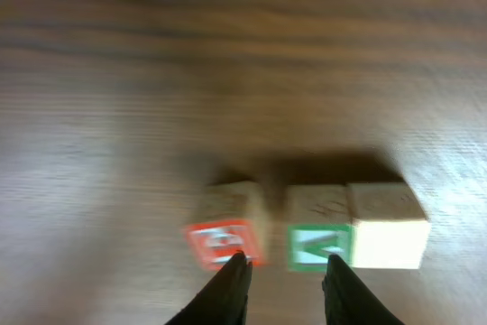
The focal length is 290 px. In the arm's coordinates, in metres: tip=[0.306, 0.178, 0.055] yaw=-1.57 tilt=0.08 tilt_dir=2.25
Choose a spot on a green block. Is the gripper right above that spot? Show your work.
Green block: pixel (318, 240)
Going straight down, the gripper lands at: (293, 171)
Gap right in the image ≈ 0.013 m
Gap up in the image ≈ -0.019 m
Image right, in the arm's axes = (cos(yaw), sin(yaw)) = (cos(-1.57), sin(-1.57)) = (0.001, -1.000)
Image up, in the arm's axes = (-sin(yaw), cos(yaw)) = (1.000, 0.001)
Move = gap right × image right + gap up × image up = 0.013 × (0.001, -1.000) + (-0.019) × (1.000, 0.001) = (-0.019, -0.013) m
Target = tip + move = (0.306, 0.178) + (-0.019, -0.013) = (0.287, 0.165) m
Distance to move = √((-0.019)² + (-0.013)²) = 0.023 m
Lined up (within 0.02 m)? 0.023 ≥ 0.02, so no
